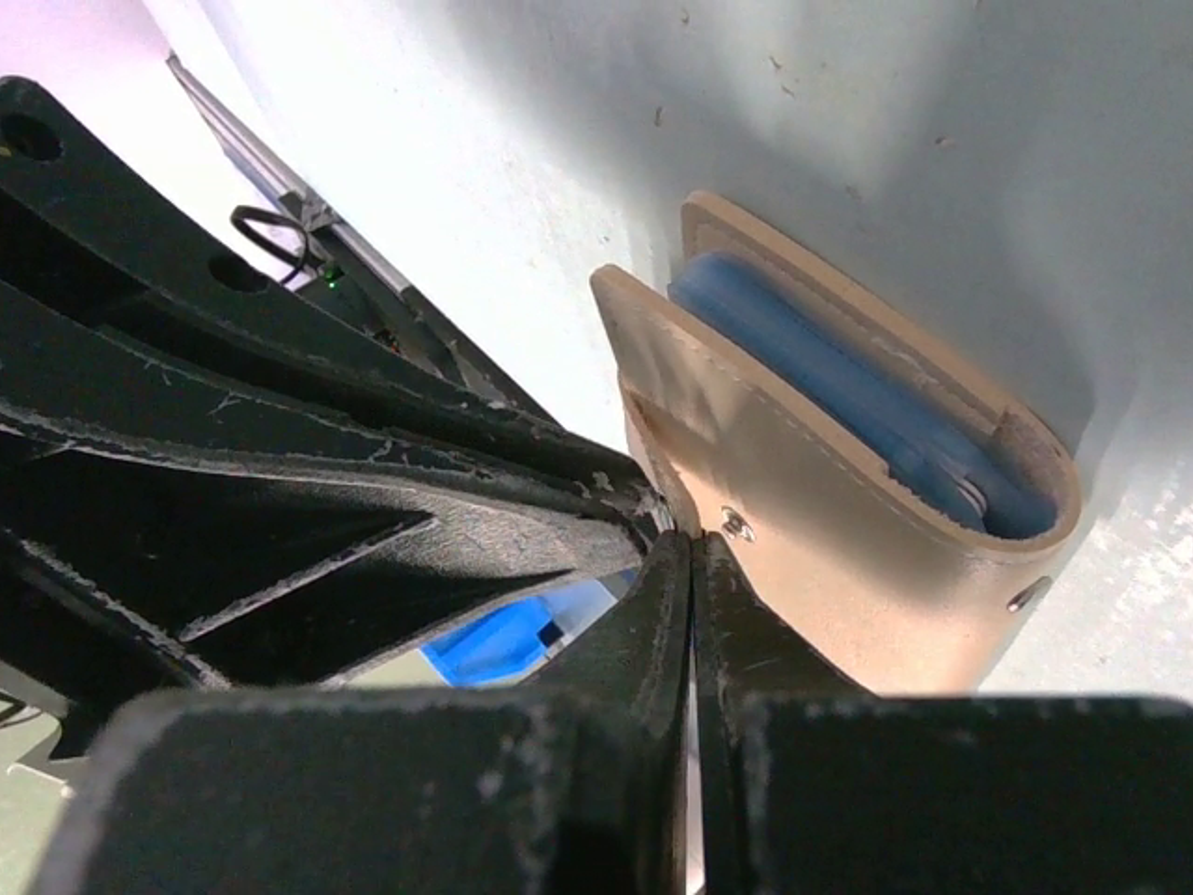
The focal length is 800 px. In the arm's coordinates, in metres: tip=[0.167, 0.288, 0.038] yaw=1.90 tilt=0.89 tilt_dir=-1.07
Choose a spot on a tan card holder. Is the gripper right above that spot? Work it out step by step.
Tan card holder: at (901, 588)
Going straight down, the gripper lands at: (799, 464)
Gap right in the image: about 0.034 m
Gap up in the image: about 0.029 m (as if seen from straight overhead; perspective puts the point's pixel below the landing spot)
Image right, in the arm's axes = (cos(yaw), sin(yaw)) = (cos(1.90), sin(1.90)) = (-0.323, 0.946)
Image up, in the arm's axes = (-sin(yaw), cos(yaw)) = (-0.946, -0.323)
Move = gap right * image right + gap up * image up = 0.034 * (-0.323, 0.946) + 0.029 * (-0.946, -0.323) = (-0.038, 0.023) m
New position = tip + move = (0.167, 0.288) + (-0.038, 0.023) = (0.129, 0.311) m
Distance to move = sqrt((-0.038)^2 + 0.023^2) = 0.044 m
Lined up (within 0.02 m)? 0.044 >= 0.02, so no
